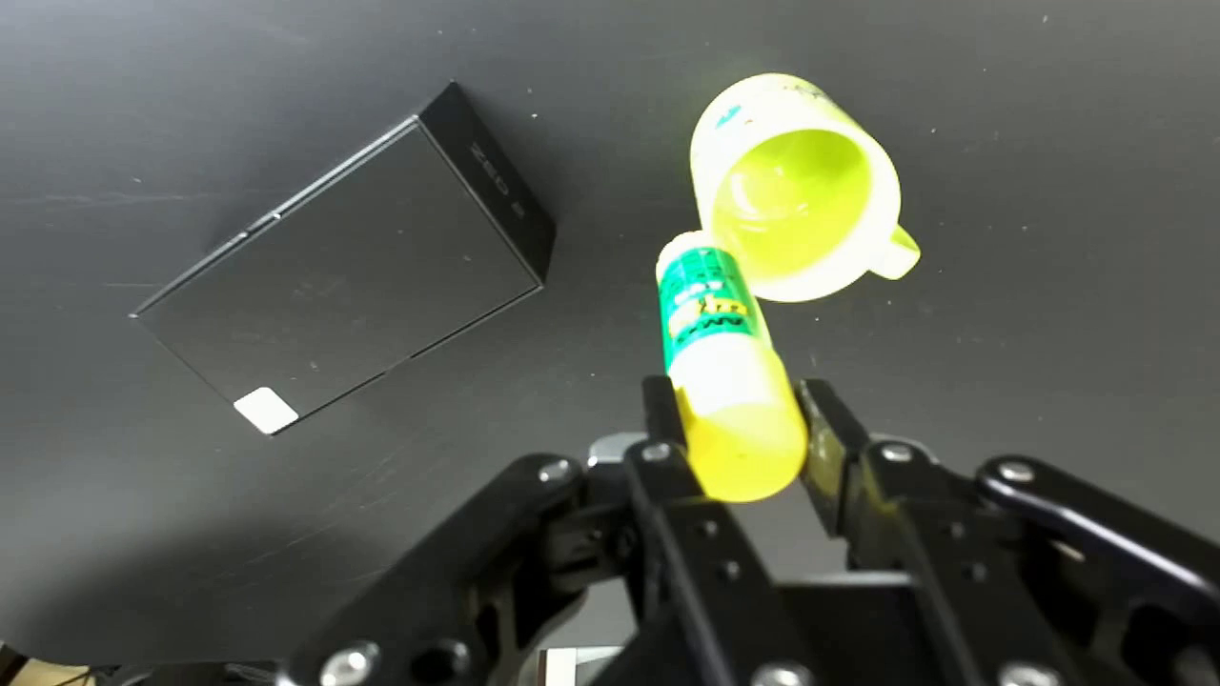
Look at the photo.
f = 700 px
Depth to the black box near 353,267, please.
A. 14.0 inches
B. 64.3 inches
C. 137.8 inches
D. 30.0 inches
A.

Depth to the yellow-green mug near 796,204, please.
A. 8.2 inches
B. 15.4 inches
B.

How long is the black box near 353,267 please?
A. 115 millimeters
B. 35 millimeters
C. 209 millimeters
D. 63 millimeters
C.

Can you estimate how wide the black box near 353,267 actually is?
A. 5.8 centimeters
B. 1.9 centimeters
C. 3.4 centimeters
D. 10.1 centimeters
D.

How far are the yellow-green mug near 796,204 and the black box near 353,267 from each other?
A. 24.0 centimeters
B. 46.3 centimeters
A.

